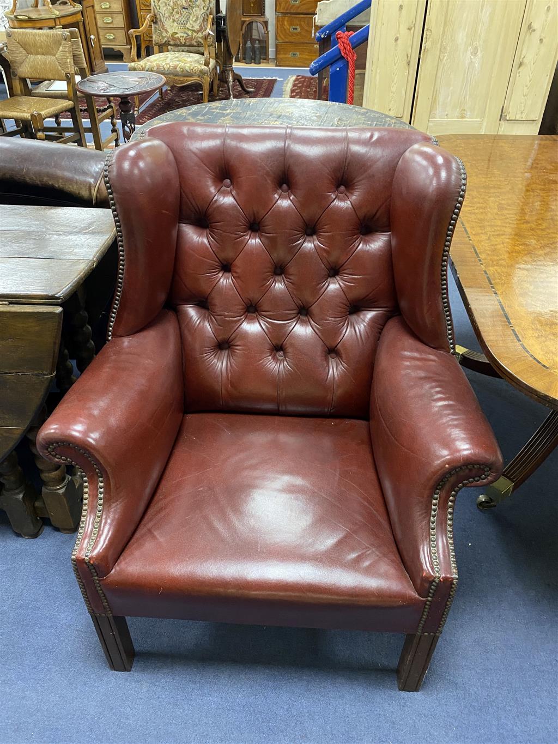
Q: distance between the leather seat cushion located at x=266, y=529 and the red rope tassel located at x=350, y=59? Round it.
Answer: It's about 2.4 m.
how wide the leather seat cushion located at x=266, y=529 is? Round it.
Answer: Around 0.5 m across.
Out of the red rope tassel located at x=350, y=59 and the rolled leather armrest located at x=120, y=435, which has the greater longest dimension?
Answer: Larger one: the rolled leather armrest.
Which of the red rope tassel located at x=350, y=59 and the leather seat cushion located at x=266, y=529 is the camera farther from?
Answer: The red rope tassel, by depth.
